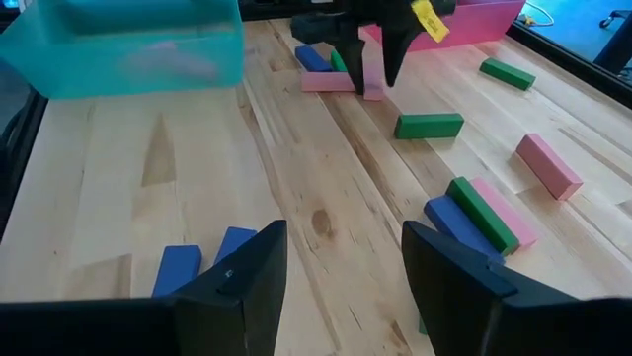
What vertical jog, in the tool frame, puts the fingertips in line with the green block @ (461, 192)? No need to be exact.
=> 0.06 meters down
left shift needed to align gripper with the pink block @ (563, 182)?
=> no
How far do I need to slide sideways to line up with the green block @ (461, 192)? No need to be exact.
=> 0.11 meters right
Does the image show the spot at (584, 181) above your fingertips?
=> yes
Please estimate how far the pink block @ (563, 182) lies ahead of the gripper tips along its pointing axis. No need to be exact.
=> 0.19 meters
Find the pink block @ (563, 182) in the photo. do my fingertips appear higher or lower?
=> lower
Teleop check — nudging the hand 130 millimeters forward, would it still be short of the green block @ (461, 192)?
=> yes
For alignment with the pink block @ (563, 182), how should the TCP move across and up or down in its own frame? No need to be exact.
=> 0.22 meters right / 0.06 meters down
